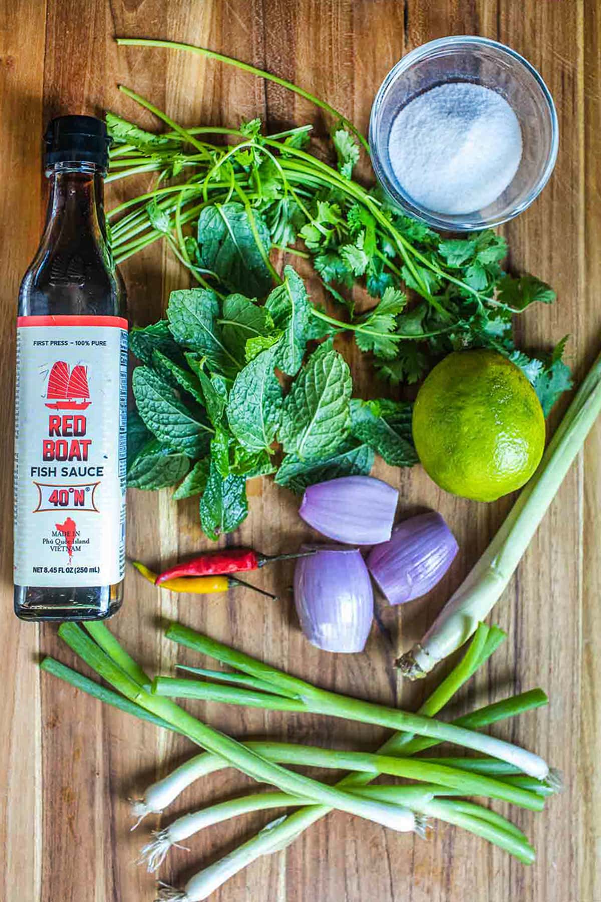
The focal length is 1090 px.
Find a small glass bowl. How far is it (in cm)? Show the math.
Pixel: (487, 75)
Opposite edges: (411, 51), (535, 196)
Apparent size = √((535 - 411)² + (196 - 51)²) = 191 px
True size ≈ 8.5 cm
Distance = focal length × true size / apparent size = 1090 × 8.5 / 191 = 48.5 cm
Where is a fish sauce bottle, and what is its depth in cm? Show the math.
Pixel: (71, 393)
Opposite edges: (67, 617), (75, 116)
Apparent size = √((75 - 67)² + (617 - 116)²) = 501 px
True size ≈ 20.6 cm
Distance = focal length × true size / apparent size = 1090 × 20.6 / 501 = 44.8 cm
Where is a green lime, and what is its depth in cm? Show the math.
Pixel: (478, 426)
Opposite edges: (467, 352), (490, 500)
Apparent size = √((490 - 467)² + (500 - 352)²) = 150 px
True size ≈ 6.2 cm
Distance = focal length × true size / apparent size = 1090 × 6.2 / 150 = 45.1 cm
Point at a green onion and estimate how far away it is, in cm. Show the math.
Pixel: (333, 702)
Opposite edges: (166, 634), (547, 766)
Apparent size = √((547 - 166)² + (766 - 634)²) = 403 px
True size ≈ 17.9 cm
Distance = focal length × true size / apparent size = 1090 × 17.9 / 403 = 48.4 cm
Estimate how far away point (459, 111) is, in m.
0.47
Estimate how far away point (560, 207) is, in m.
0.51
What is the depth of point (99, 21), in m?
0.49
